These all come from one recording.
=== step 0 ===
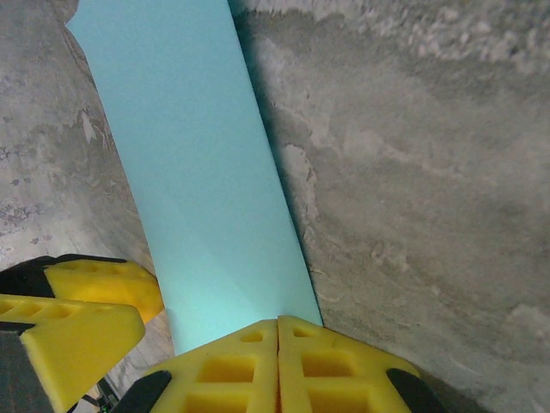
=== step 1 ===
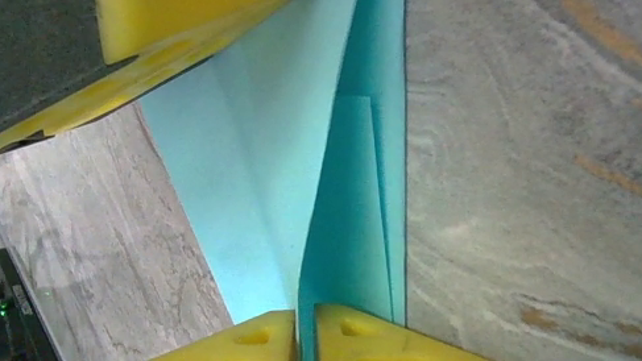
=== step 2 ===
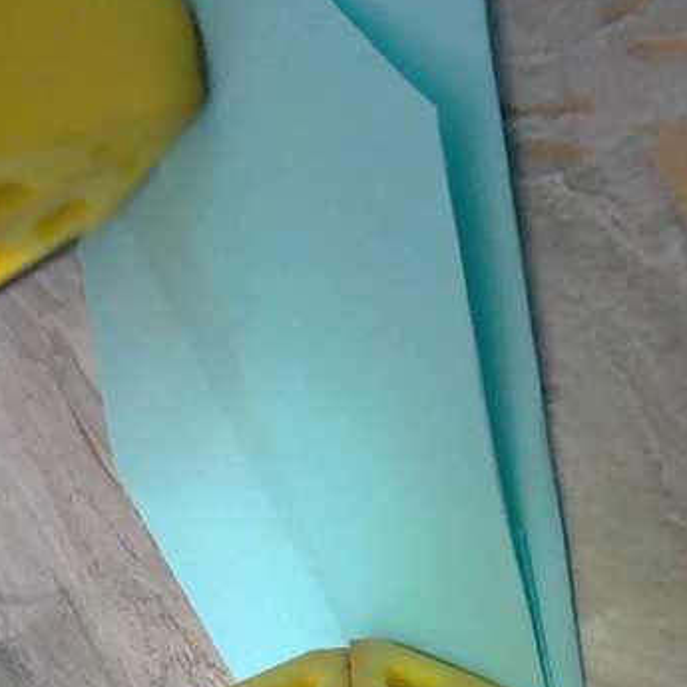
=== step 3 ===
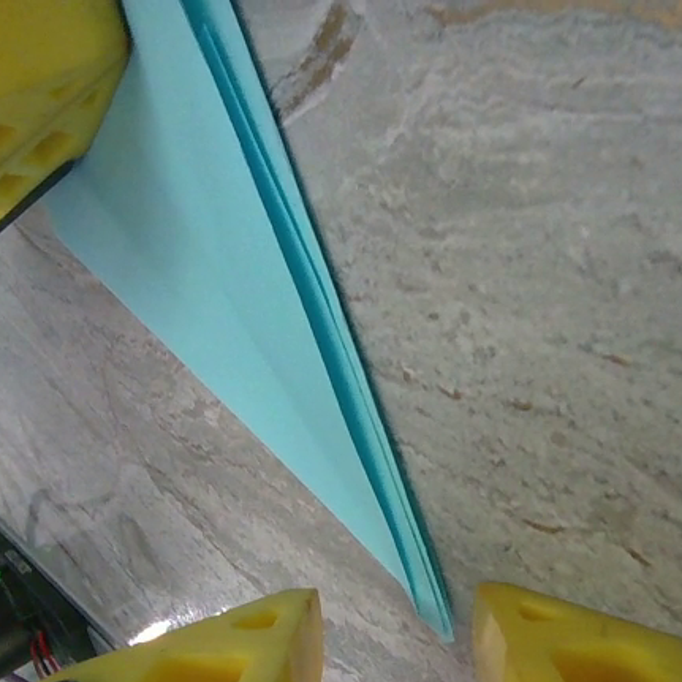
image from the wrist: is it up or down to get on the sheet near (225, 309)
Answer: up
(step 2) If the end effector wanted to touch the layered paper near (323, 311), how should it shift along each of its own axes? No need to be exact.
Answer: left by 3 mm, up by 44 mm, forward by 11 mm
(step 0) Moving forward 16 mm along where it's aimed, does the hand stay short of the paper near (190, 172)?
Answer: yes
